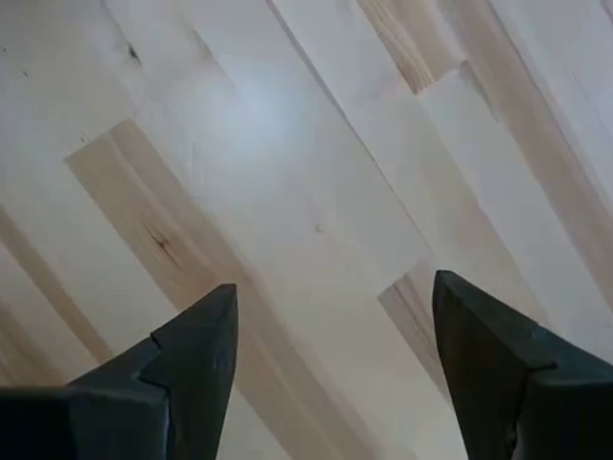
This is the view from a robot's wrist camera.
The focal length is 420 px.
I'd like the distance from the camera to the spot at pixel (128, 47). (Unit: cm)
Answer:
19.2cm
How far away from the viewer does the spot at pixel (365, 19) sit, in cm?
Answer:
23.1cm
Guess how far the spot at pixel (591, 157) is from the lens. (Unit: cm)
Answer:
28.4cm
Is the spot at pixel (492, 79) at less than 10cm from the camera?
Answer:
no
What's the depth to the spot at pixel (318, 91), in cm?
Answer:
22.3cm
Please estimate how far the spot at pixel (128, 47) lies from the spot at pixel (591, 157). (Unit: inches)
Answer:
11.5in
